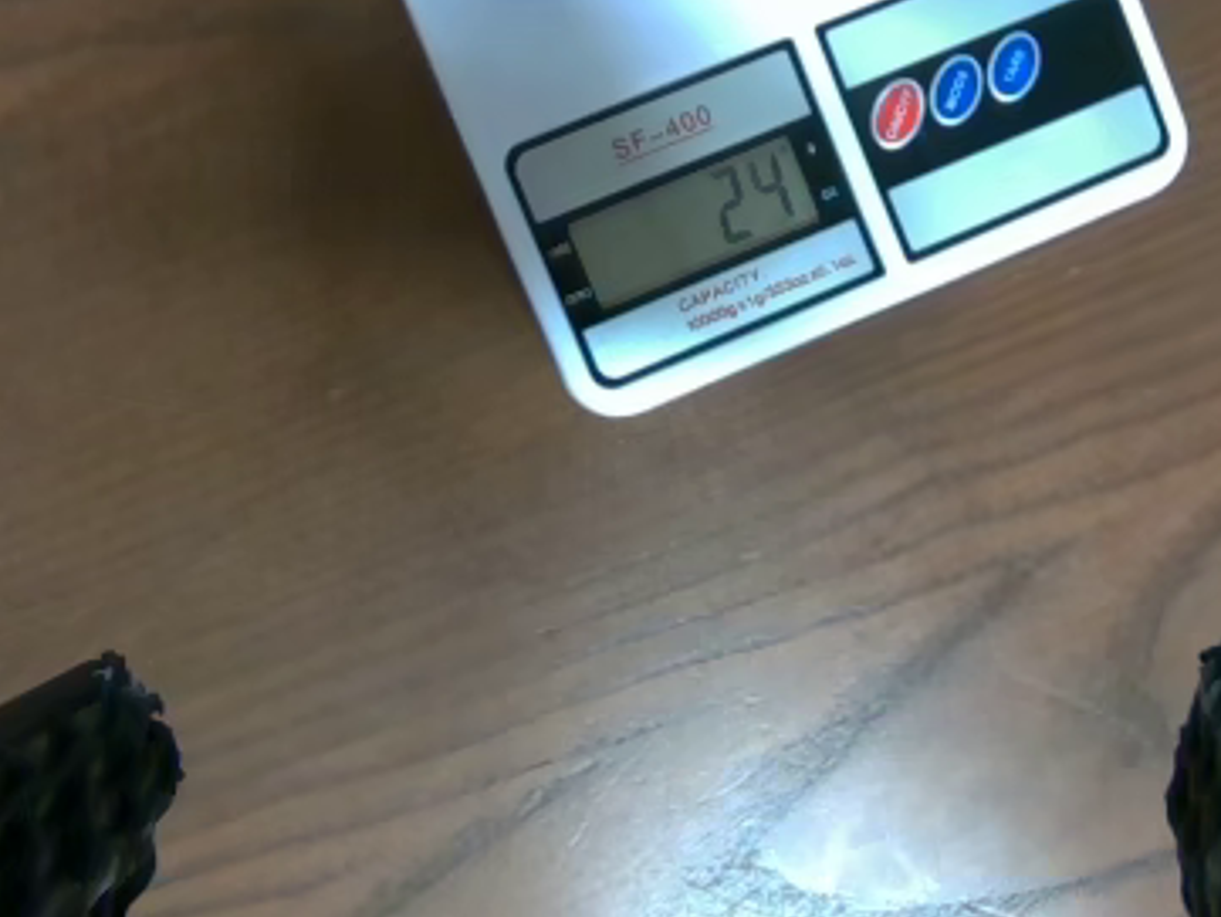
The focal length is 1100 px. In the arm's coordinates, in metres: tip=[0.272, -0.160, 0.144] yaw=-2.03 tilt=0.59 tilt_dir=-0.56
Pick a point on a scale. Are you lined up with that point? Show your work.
Scale: at (810, 93)
Going straight down, the gripper lands at: (623, 591)
Error right in the image: about 0.037 m
Error up in the image: about 0.108 m
Image right, in the arm's axes = (cos(yaw), sin(yaw)) = (cos(-2.03), sin(-2.03)) = (-0.443, -0.896)
Image up, in the arm's axes = (-sin(yaw), cos(yaw)) = (0.896, -0.443)
Move = error right * image right + error up * image up = 0.037 * (-0.443, -0.896) + 0.108 * (0.896, -0.443) = (0.080, -0.081) m
Target = tip + move = (0.272, -0.160) + (0.080, -0.081) = (0.352, -0.241) m
Length of the move = sqrt(0.080^2 + (-0.081)^2) = 0.114 m
Lined up (within 0.02 m)? 0.114 >= 0.02, so no
